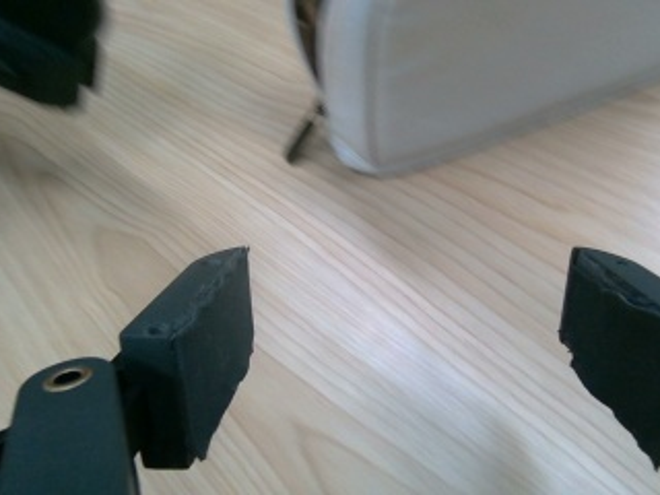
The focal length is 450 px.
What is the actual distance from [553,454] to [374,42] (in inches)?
5.29

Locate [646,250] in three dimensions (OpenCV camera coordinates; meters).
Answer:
(0.116, 0.001, 0.154)

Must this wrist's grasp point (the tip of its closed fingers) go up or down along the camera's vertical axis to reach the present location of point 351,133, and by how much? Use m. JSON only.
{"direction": "up", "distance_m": 0.051}

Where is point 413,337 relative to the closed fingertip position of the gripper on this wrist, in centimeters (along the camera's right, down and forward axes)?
(0.9, 2.3, 3.7)

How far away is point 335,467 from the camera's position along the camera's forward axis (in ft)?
0.417

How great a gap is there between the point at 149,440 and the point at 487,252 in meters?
0.131

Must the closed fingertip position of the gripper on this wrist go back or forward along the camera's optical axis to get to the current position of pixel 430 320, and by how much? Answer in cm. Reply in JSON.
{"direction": "forward", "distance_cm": 4.0}

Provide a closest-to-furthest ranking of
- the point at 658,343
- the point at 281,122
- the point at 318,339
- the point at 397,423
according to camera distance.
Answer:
the point at 658,343 → the point at 397,423 → the point at 318,339 → the point at 281,122

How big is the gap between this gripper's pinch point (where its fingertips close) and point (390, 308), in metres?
0.047

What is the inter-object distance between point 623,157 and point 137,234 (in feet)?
0.696

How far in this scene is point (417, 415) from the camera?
13.2 cm

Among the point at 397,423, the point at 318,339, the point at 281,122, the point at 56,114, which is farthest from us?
the point at 56,114

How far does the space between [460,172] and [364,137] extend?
48mm

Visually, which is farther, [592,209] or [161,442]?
[592,209]

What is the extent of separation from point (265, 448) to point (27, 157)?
0.202 metres

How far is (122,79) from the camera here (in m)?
0.280

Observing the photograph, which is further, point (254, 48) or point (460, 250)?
point (254, 48)

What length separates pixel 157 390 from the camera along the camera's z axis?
0.068 m

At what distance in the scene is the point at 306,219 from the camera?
0.188 m

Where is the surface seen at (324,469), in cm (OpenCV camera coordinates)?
(-0.1, 6.3, 12.7)

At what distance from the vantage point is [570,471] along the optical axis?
0.116m

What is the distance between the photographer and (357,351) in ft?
0.484

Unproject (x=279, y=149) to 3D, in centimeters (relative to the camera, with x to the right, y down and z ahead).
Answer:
(-2.4, -4.7, 21.9)

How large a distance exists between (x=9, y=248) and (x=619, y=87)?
285mm

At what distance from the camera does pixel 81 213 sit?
8.24 inches

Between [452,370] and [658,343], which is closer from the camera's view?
[658,343]

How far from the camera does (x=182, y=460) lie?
0.229ft
